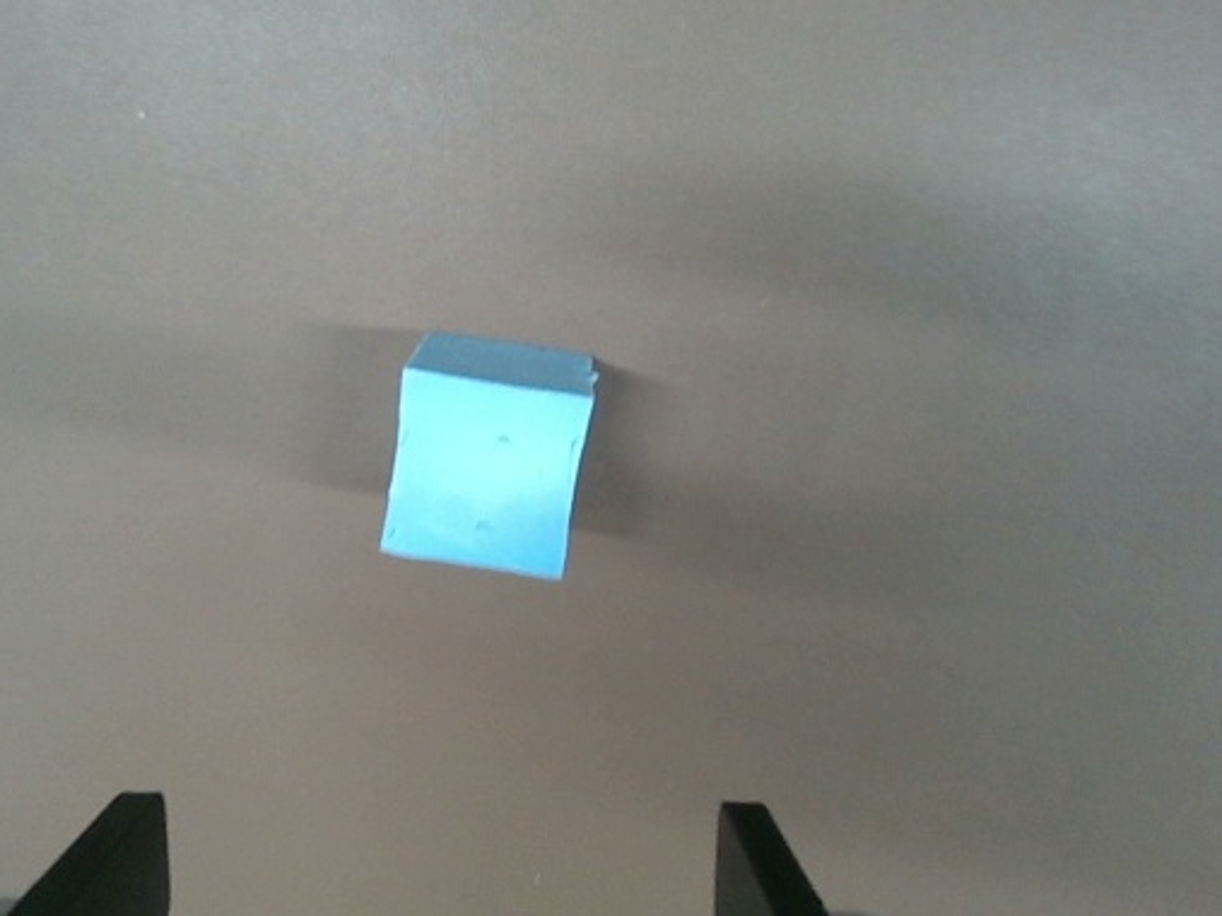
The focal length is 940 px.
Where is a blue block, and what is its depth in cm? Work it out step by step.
Pixel: (490, 413)
Endpoints: (398, 441), (577, 467)
Apparent size = sqrt((577 - 398)^2 + (467 - 441)^2) = 181 px
Physical size ≈ 5.5 cm
Distance = focal length * physical size / apparent size = 940 * 5.5 / 181 = 28.6 cm
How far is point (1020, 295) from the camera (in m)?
0.31
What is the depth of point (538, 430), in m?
0.28
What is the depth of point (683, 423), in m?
0.34
